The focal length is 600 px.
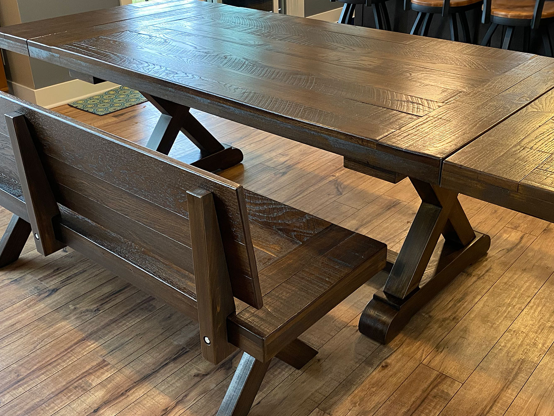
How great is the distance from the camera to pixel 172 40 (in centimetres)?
216

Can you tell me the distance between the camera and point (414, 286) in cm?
185

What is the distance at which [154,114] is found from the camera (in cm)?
351

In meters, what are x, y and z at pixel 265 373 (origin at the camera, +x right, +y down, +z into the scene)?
(-0.03, 0.44, 1.61)

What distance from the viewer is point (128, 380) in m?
1.66

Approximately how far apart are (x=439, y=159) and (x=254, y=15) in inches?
58.0

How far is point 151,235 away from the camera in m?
1.30

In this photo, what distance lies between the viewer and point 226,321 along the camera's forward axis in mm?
1278

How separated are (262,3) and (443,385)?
4.05 m

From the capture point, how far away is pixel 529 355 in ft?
5.72

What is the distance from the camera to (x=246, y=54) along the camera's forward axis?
197 cm

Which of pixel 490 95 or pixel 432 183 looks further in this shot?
pixel 490 95

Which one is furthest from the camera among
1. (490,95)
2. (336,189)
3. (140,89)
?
(336,189)

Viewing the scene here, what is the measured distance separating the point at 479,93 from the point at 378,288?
0.75 meters

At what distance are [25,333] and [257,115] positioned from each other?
100cm

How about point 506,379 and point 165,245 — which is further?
point 506,379

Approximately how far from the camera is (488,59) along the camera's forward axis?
1866mm

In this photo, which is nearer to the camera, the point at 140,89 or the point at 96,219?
the point at 96,219

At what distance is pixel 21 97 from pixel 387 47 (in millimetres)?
2664

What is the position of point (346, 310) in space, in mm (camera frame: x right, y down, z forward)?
(223, 327, 1947)

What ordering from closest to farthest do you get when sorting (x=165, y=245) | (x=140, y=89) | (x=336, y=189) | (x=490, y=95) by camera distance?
1. (x=165, y=245)
2. (x=490, y=95)
3. (x=140, y=89)
4. (x=336, y=189)

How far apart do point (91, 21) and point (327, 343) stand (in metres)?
1.63

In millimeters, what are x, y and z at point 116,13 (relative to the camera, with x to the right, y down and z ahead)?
(-707, -854, 2602)
